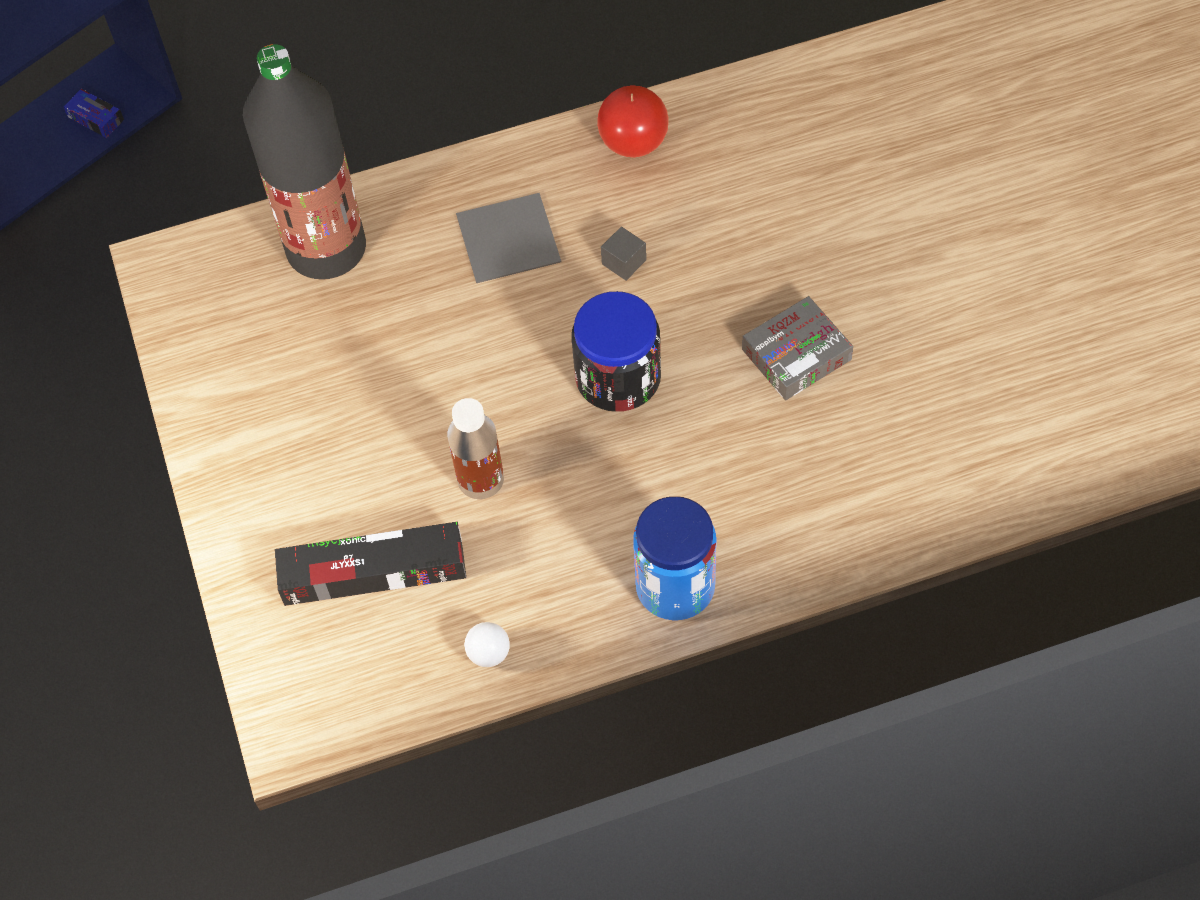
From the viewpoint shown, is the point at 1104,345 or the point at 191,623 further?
the point at 191,623

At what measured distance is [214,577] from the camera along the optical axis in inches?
76.47

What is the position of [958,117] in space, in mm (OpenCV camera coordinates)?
(398, -369, 2181)

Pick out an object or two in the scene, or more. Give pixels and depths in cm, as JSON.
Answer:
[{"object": "tile", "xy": [508, 238], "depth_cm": 212.2}]

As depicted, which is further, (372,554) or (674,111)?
(674,111)

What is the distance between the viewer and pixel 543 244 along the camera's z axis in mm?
2117

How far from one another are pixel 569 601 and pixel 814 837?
1.063 feet

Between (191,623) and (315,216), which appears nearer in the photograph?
(315,216)

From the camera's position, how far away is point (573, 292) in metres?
2.09

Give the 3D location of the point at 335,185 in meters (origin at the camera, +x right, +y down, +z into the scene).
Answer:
(-0.268, -0.268, 1.992)

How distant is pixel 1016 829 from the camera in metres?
2.06

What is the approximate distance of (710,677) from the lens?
2.65 m

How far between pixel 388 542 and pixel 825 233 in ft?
1.93

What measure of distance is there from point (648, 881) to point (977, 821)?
0.39 m

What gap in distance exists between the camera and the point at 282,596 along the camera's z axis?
74.99 inches

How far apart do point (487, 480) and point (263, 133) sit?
0.40 metres

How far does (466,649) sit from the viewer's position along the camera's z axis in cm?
186.4

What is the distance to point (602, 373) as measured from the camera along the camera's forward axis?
1947 millimetres
